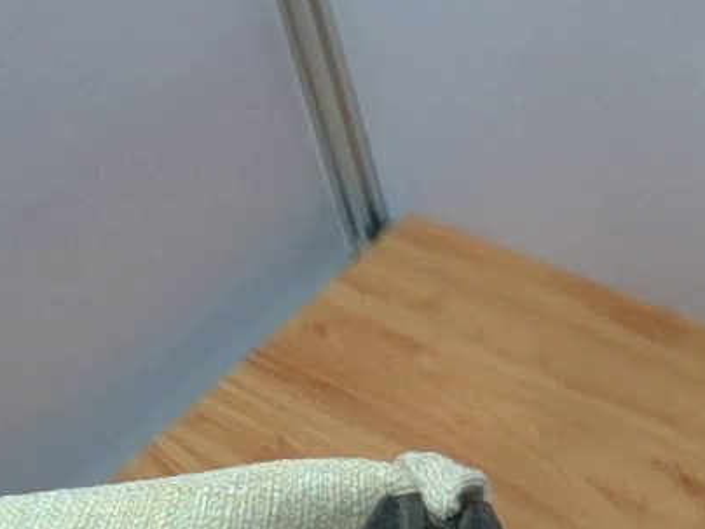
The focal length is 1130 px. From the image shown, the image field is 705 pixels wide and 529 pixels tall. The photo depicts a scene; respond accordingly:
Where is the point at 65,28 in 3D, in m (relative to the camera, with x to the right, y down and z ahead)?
(-0.191, -0.155, 0.793)

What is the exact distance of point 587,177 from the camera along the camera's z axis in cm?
81.4

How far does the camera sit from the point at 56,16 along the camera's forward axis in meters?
0.787

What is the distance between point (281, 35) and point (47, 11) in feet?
0.677

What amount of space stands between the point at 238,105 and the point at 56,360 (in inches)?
9.60

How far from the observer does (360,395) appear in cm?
85.5

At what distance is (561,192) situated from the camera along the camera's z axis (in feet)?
2.781

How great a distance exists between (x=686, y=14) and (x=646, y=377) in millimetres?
261

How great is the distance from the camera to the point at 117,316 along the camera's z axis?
0.888 m

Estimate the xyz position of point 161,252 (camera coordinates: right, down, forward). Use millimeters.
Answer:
(-148, -7, 900)

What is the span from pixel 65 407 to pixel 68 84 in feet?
0.798

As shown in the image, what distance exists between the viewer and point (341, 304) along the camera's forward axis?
94.2 cm

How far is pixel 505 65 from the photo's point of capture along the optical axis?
802 millimetres

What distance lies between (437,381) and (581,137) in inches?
8.19

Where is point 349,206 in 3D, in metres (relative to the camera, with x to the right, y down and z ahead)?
(-0.001, -0.049, 1.026)

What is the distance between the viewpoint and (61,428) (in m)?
0.877

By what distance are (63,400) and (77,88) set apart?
0.234 meters

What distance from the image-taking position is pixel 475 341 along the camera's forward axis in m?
0.870
